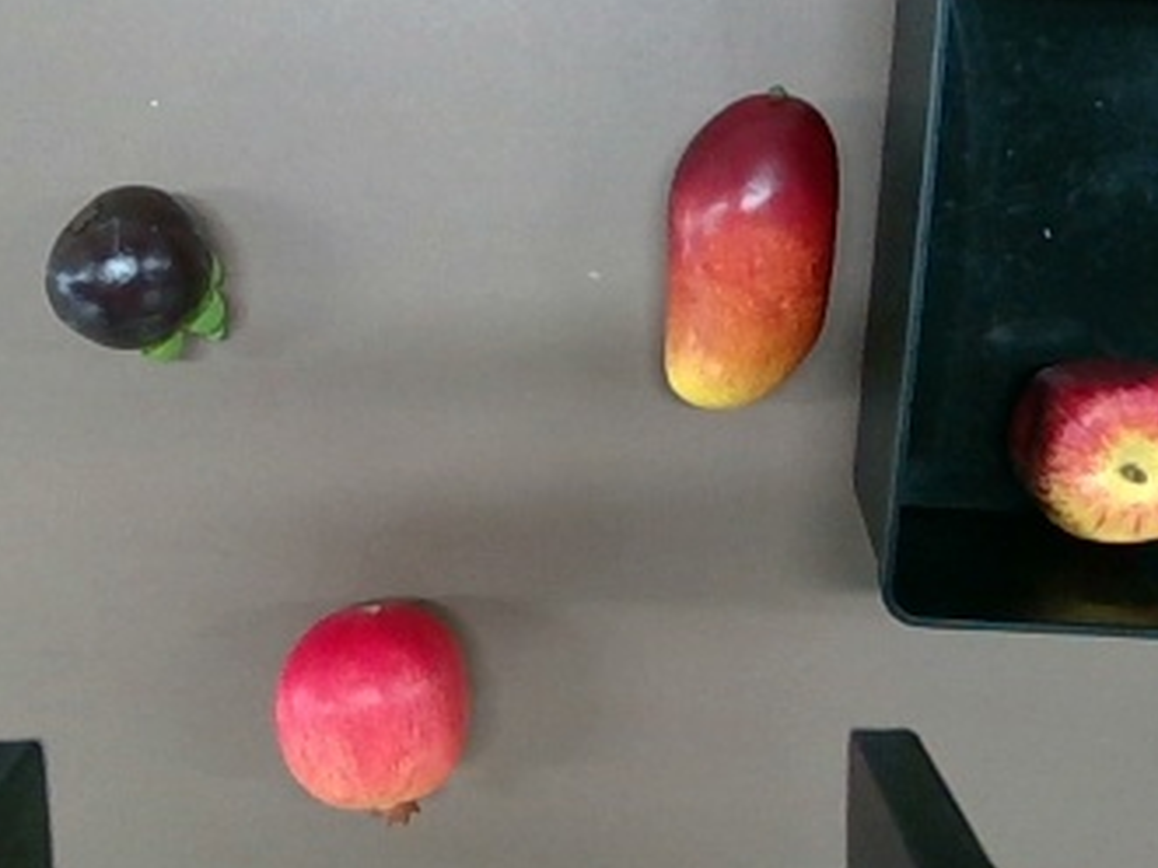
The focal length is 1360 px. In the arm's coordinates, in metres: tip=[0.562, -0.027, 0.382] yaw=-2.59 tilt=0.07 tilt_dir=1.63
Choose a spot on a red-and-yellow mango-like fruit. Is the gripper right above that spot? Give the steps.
Red-and-yellow mango-like fruit: pixel (753, 183)
Spot straight below the gripper: (551, 259)
Error right in the picture ≈ 0.075 m
Error up in the picture ≈ 0.035 m
Picture right, in the arm's axes = (cos(yaw), sin(yaw)) = (cos(-2.59), sin(-2.59)) = (-0.852, -0.524)
Picture up, in the arm's axes = (-sin(yaw), cos(yaw)) = (0.524, -0.852)
Move = error right * picture right + error up * picture up = 0.075 * (-0.852, -0.524) + 0.035 * (0.524, -0.852) = (-0.046, -0.069) m
New position = tip + move = (0.562, -0.027) + (-0.046, -0.069) = (0.516, -0.096) m
Distance to move = sqrt((-0.046)^2 + (-0.069)^2) = 0.083 m
Lined up (within 0.02 m)? 0.083 >= 0.02, so no
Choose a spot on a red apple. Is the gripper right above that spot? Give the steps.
Red apple: pixel (1110, 439)
Spot straight below the gripper: (551, 259)
Error right in the picture ≈ 0.204 m
Error up in the picture ≈ -0.060 m
Picture right, in the arm's axes = (cos(yaw), sin(yaw)) = (cos(-2.59), sin(-2.59)) = (-0.852, -0.524)
Picture up, in the arm's axes = (-sin(yaw), cos(yaw)) = (0.524, -0.852)
Move = error right * picture right + error up * picture up = 0.204 * (-0.852, -0.524) + (-0.060) * (0.524, -0.852) = (-0.205, -0.056) m
New position = tip + move = (0.562, -0.027) + (-0.205, -0.056) = (0.357, -0.083) m
Distance to move = sqrt((-0.205)^2 + (-0.056)^2) = 0.213 m
Lined up (within 0.02 m)? 0.213 >= 0.02, so no
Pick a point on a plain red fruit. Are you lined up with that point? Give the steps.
Plain red fruit: pixel (372, 691)
Spot straight below the gripper: (551, 259)
Error right in the picture ≈ -0.069 m
Error up in the picture ≈ -0.155 m
Picture right, in the arm's axes = (cos(yaw), sin(yaw)) = (cos(-2.59), sin(-2.59)) = (-0.852, -0.524)
Picture up, in the arm's axes = (-sin(yaw), cos(yaw)) = (0.524, -0.852)
Move = error right * picture right + error up * picture up = -0.069 * (-0.852, -0.524) + (-0.155) * (0.524, -0.852) = (-0.022, 0.168) m
New position = tip + move = (0.562, -0.027) + (-0.022, 0.168) = (0.540, 0.141) m
Distance to move = sqrt((-0.022)^2 + 0.168^2) = 0.169 m
Lined up (within 0.02 m)? 0.169 >= 0.02, so no
